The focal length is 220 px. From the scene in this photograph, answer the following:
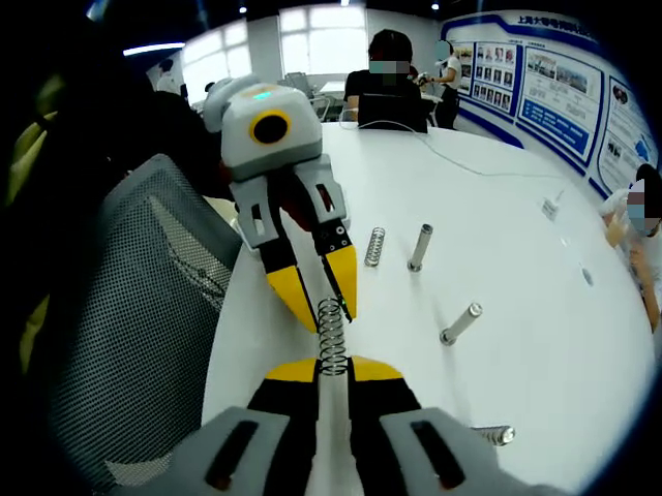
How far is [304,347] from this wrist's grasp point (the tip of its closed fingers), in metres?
0.066

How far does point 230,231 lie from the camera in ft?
0.878

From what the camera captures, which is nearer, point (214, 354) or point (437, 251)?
point (214, 354)

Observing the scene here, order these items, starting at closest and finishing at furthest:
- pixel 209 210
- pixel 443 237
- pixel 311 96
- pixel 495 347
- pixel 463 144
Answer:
pixel 495 347, pixel 209 210, pixel 443 237, pixel 463 144, pixel 311 96

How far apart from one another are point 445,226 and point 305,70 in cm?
467.2

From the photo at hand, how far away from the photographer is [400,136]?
54.2 centimetres

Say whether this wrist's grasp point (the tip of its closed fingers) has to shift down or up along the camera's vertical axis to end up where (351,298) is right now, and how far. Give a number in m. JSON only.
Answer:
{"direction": "up", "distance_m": 0.033}

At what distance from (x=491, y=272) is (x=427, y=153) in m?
0.363

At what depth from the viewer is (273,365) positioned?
0.169 m

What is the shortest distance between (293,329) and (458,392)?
164mm

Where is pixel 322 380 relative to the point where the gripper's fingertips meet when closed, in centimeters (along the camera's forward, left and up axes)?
(3.4, 1.4, -4.2)

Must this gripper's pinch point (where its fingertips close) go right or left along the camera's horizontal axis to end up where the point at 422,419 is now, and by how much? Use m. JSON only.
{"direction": "right", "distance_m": 0.022}

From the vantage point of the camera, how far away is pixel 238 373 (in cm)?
16.2

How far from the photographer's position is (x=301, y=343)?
0.600 feet

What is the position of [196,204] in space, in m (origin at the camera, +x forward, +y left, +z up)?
(0.220, 0.167, 0.062)

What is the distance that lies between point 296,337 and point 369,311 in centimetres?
7.3

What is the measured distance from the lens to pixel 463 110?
8.782 feet

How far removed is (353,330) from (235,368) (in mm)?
116

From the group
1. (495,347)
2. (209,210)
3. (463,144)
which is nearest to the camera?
(495,347)

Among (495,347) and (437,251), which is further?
(437,251)

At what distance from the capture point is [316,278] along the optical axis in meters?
0.230

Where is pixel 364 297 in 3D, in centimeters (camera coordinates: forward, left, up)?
(21.3, -3.0, -4.1)

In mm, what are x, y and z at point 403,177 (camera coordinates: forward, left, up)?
(371, -128, 145)

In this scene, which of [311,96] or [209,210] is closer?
[209,210]

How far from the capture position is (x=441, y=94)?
162.7 cm

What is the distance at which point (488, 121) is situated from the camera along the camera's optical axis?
84.32 inches

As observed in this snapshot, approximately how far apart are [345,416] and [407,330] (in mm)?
95
